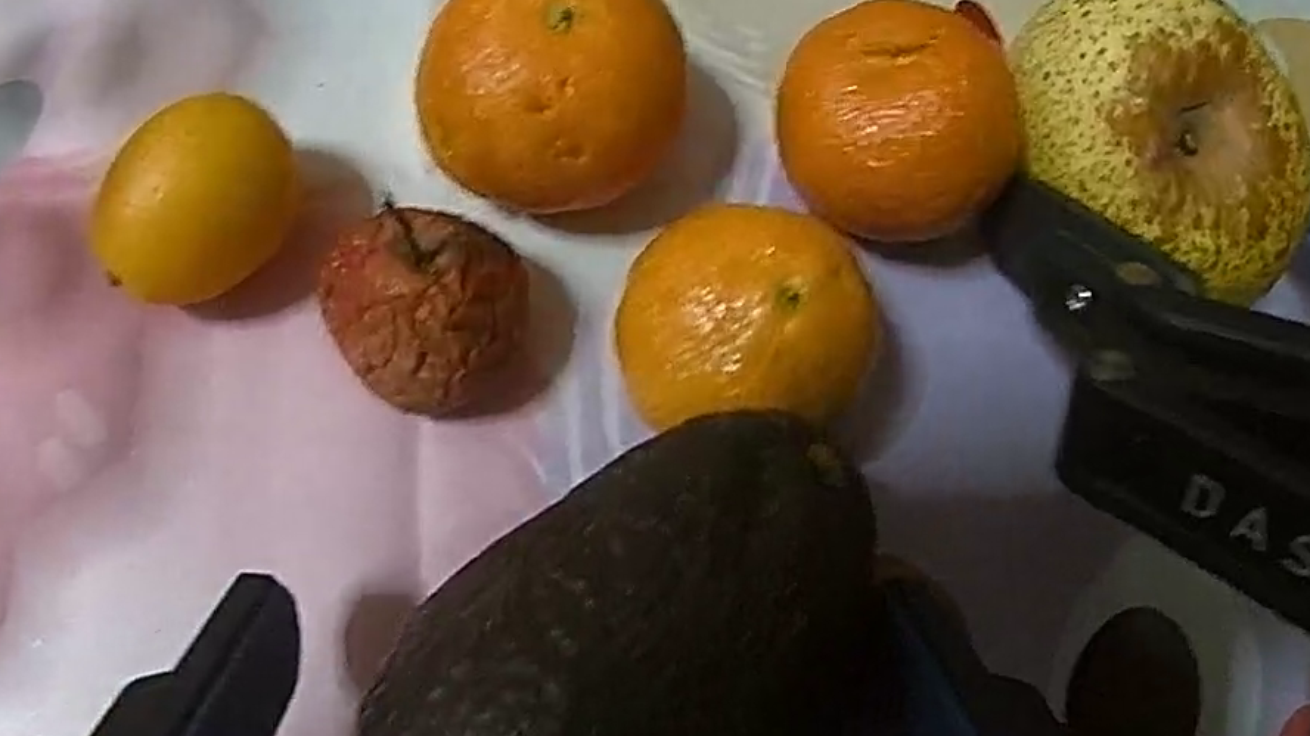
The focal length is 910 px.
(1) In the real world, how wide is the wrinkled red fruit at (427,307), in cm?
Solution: Around 3.1 centimeters across.
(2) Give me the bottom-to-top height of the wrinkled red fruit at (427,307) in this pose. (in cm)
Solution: It stands 2.7 centimeters high.
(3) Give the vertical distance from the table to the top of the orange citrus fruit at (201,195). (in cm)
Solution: Its top is 2.7 centimeters up.
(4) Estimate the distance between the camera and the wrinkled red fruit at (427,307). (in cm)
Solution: 12.7 centimeters, roughly.
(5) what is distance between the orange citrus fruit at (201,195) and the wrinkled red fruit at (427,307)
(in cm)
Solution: Close to 4.0 centimeters.
